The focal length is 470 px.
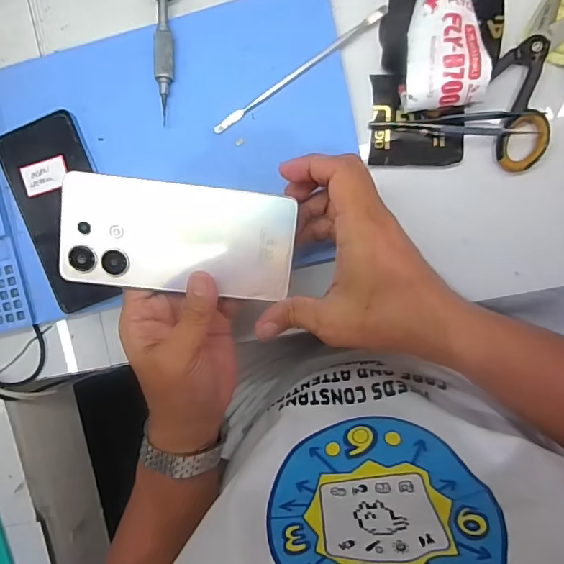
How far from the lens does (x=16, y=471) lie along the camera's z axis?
431 mm

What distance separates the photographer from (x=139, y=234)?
325 mm

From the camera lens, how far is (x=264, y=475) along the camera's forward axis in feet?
1.121

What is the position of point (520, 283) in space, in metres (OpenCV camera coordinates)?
(0.197, 0.002, 0.393)

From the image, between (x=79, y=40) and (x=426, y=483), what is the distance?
458mm

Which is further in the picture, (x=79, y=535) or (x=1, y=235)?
(x=79, y=535)

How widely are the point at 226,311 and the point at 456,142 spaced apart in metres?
0.231

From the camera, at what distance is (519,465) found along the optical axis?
12.32 inches

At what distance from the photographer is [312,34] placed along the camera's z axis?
0.392m

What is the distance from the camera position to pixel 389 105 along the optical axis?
1.304 feet

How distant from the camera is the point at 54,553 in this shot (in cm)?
44.8

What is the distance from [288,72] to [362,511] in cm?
34.2

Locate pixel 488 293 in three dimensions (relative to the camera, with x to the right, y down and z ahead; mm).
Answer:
(173, 11, 397)

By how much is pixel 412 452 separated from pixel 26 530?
377mm

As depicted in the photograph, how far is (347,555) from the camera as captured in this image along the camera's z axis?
0.267 metres

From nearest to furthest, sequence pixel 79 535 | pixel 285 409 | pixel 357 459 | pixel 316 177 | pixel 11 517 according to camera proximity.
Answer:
pixel 316 177 → pixel 357 459 → pixel 285 409 → pixel 11 517 → pixel 79 535

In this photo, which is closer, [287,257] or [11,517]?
[287,257]

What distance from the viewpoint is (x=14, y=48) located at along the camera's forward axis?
41.6cm

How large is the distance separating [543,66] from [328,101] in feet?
0.551

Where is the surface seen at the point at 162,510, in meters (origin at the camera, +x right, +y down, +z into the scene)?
(-0.095, 0.182, 0.355)

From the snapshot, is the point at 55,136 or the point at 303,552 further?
the point at 55,136

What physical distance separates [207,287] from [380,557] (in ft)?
0.655

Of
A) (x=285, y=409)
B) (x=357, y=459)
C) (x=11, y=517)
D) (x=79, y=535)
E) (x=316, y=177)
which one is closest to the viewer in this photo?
(x=316, y=177)
